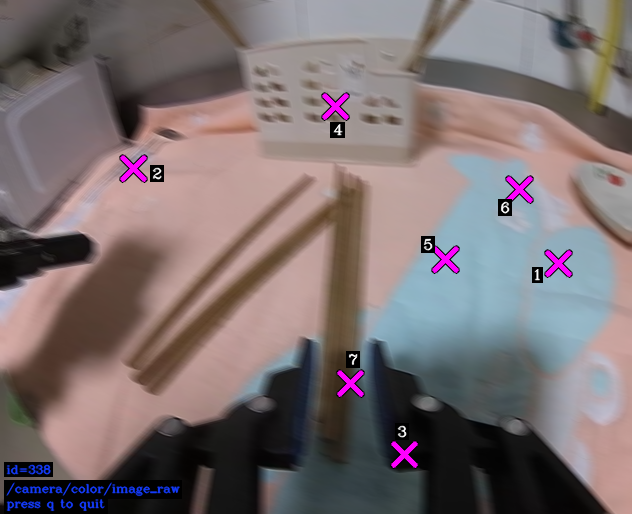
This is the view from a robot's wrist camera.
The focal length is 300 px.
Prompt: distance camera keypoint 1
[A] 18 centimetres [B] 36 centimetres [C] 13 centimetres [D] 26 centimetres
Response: [A]

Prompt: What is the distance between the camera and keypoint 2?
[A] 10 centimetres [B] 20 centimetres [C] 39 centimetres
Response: [C]

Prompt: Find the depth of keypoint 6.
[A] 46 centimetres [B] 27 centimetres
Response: [B]

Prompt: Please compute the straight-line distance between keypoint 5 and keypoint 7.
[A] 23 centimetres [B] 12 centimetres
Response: [B]

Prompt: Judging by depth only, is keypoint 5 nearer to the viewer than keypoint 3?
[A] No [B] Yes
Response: [A]

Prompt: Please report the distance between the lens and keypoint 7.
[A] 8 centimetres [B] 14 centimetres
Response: [B]

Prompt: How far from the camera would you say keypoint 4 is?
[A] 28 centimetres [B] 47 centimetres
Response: [A]

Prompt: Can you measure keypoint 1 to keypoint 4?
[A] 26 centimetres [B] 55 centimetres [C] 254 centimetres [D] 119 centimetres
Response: [A]

